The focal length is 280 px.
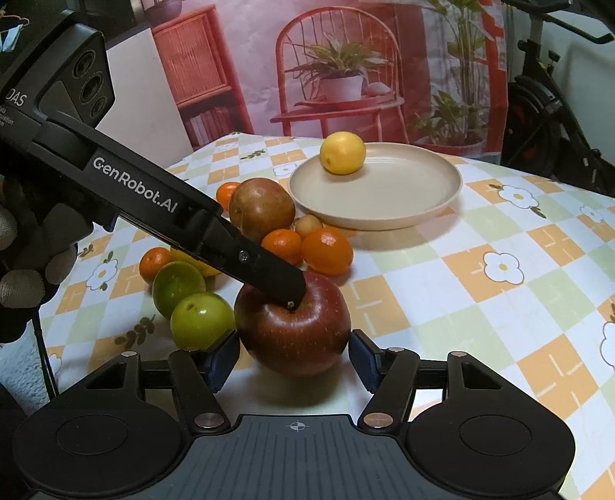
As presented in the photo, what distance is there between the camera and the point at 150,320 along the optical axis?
0.241 meters

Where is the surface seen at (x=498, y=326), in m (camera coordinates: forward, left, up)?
(0.162, -0.145, -0.040)

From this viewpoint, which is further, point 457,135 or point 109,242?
point 457,135

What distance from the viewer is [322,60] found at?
0.722 metres

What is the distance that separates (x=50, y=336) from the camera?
0.255 meters

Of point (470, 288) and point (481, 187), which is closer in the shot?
point (470, 288)

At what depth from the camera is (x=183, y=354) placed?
92mm

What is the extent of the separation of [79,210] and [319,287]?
0.413 ft

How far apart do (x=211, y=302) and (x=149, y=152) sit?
1252 millimetres

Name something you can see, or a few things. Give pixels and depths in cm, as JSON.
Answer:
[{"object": "dark red apple", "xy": [291, 327], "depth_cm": 12.0}]

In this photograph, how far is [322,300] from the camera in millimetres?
128

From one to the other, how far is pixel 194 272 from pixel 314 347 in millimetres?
141

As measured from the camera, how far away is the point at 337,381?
0.167m

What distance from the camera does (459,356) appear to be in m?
0.084

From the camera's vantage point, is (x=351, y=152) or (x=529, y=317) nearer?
(x=529, y=317)

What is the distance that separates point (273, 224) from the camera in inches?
10.18

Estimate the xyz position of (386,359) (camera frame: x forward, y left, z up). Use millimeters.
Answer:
(98, -34, -33)

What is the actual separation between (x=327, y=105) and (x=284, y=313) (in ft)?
2.974
